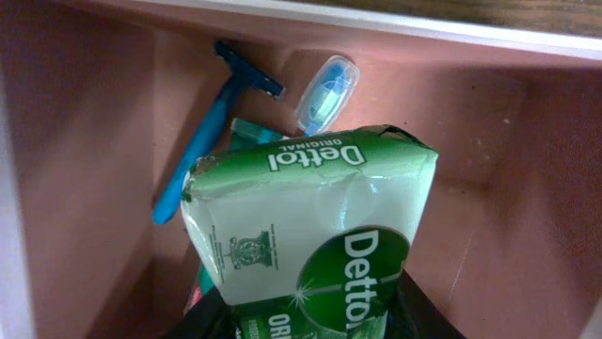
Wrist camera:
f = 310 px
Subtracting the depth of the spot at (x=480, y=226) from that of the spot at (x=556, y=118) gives -0.044 m.
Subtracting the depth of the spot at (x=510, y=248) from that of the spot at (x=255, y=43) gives 0.025 m.
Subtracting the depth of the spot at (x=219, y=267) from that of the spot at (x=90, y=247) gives 0.088 m.
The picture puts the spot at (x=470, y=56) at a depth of 0.094 m.
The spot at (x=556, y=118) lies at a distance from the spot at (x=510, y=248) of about 0.056 m.
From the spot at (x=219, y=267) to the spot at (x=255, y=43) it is 0.125 m.
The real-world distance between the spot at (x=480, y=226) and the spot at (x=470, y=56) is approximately 0.101 m.
